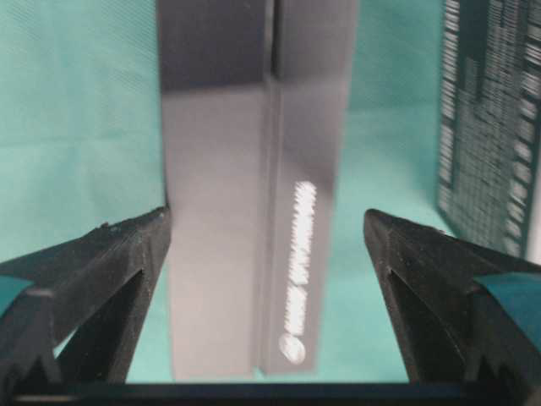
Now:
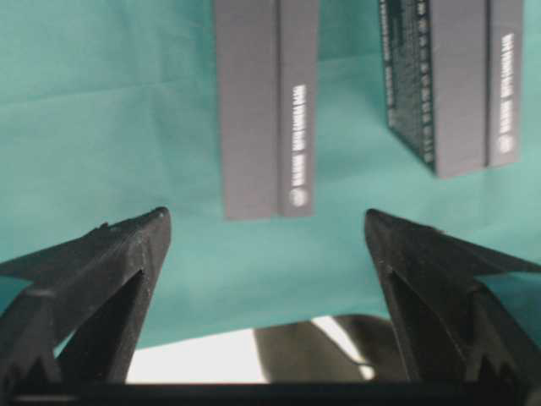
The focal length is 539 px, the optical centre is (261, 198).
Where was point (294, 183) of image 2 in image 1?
[289, 326]
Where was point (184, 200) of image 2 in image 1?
hidden
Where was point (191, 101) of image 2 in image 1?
[148, 161]
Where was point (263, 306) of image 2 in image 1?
out of view
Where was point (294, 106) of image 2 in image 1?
[298, 211]
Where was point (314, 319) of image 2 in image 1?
out of view
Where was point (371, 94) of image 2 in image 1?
[417, 162]
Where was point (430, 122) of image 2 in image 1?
[522, 236]
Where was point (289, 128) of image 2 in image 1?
[287, 247]
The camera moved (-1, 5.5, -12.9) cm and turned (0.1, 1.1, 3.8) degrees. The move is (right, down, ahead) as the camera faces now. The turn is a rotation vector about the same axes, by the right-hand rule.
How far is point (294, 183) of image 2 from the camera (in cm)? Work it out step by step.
Match in image 1: (289, 326)
Lens distortion: small
Corrected for the turn = (289, 326) rotated by (-0.1, -1.1, -3.8) degrees = (287, 325)
Disparity in y = 325 - 183 = 142 px
Pixels from centre = 325 - 198 = 127 px
Depth = (focal length * move down - pixels from centre * move ahead) / disparity = (539 * 5.5 - 127 * (-12.9)) / 142 = (2964.5 - (-1638.3)) / 142 = 4602.8 / 142 = 32.4 cm
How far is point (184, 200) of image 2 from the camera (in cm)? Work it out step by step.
Match in image 1: hidden, so can't triangulate
Depth by eye: about 41.7 cm
